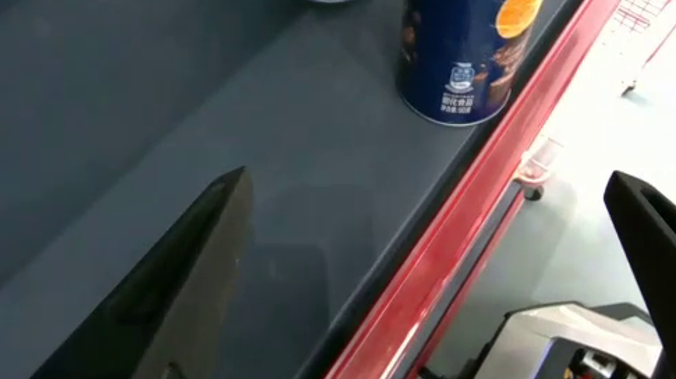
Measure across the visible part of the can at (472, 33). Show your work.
Real size ≈ 6.0 cm
Edges: (403, 28), (527, 38)
Apparent size = sqrt((527 - 403)^2 + (38 - 28)^2) = 124 px
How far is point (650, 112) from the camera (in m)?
1.493
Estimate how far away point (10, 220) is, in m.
0.226
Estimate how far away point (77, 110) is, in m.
0.255
